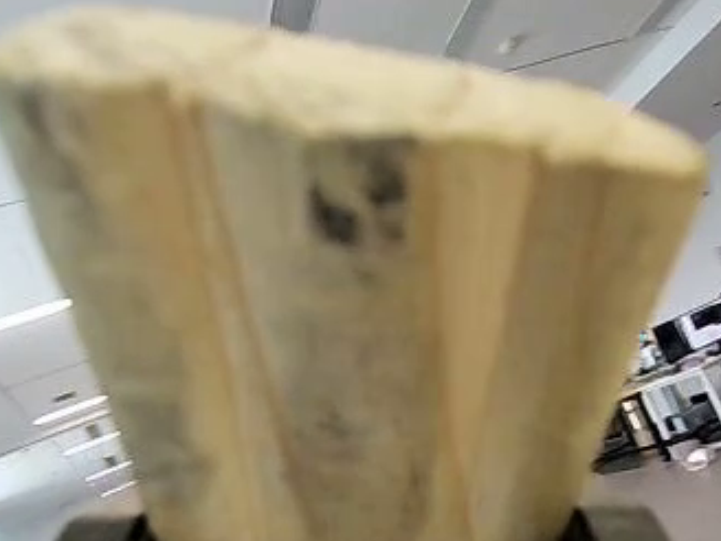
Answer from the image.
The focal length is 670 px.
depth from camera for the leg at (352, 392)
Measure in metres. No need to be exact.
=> 0.06m
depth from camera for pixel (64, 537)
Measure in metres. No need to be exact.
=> 0.07m
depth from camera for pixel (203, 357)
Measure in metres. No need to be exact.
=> 0.06m
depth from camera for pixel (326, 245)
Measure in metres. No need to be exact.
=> 0.05m
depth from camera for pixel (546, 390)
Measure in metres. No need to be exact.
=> 0.06m
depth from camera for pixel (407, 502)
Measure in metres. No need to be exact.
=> 0.06m
